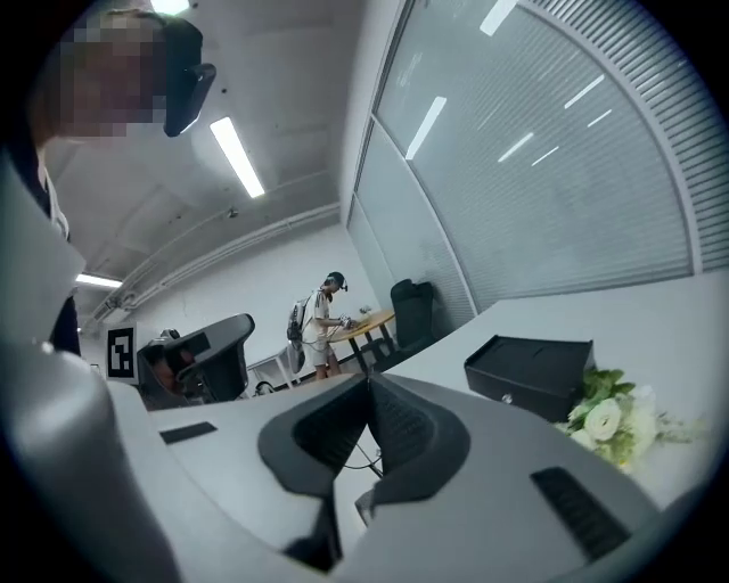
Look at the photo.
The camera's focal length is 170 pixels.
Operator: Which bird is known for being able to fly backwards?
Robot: The hummingbird
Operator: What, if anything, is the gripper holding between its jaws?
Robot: The gripper isn't holding anything.
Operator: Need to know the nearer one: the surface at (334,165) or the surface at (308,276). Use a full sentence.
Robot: Between the surface at (334,165) and the surface at (308,276), the lens is nearest to the surface at (334,165).
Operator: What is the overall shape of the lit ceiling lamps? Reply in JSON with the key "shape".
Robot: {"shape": "long rectangle"}
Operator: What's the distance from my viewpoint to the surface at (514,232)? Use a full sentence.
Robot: The distance between the lens and the surface at (514,232) is 0.62 m.
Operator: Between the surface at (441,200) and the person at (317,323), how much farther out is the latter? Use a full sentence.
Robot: The range offset of the person at (317,323) beyond the surface at (441,200) is 0.91 m.
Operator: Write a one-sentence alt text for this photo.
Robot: A fisheye view from a gripper in a white-walled office, with people wearing caps, desks, chairs and a large glass partition.
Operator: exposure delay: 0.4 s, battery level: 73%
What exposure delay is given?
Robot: 0.4 s
